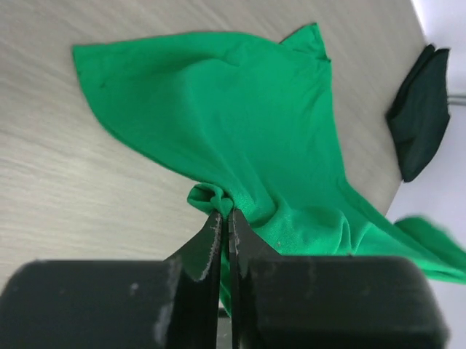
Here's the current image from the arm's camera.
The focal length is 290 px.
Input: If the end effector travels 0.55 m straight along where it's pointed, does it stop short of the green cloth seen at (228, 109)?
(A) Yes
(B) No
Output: B
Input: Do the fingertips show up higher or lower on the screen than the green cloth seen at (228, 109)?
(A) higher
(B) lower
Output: B
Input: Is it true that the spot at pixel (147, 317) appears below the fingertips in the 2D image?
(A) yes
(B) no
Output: A
